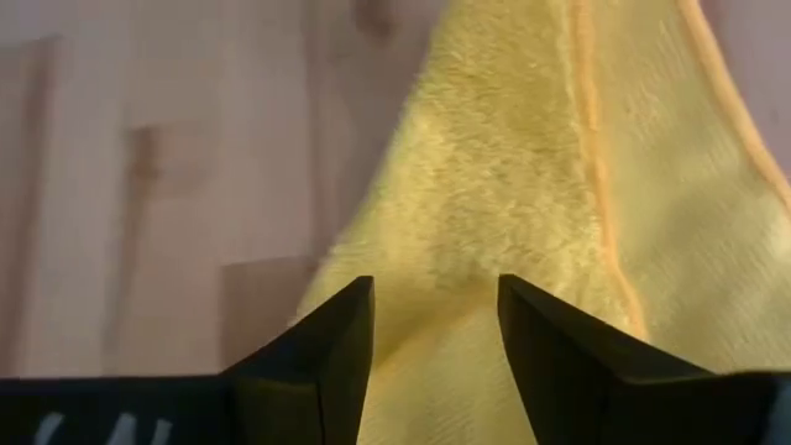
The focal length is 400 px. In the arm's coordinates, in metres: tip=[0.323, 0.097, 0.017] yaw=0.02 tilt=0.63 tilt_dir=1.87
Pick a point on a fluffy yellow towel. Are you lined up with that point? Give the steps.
Fluffy yellow towel: pixel (581, 174)
Going straight down, the gripper lands at: (448, 299)
Gap right in the image ≈ 0.047 m
Gap up in the image ≈ 0.042 m
Image right, in the arm's axes = (cos(yaw), sin(yaw)) = (cos(0.02), sin(0.02)) = (1.000, 0.020)
Image up, in the arm's axes = (-sin(yaw), cos(yaw)) = (-0.020, 1.000)
Move = gap right * image right + gap up * image up = 0.047 * (1.000, 0.020) + 0.042 * (-0.020, 1.000) = (0.046, 0.043) m
Goal = tip + move = (0.323, 0.097) + (0.046, 0.043) = (0.369, 0.140) m
Length of the move = sqrt(0.046^2 + 0.043^2) = 0.063 m
Lined up (within 0.02 m)? 0.063 >= 0.02, so no
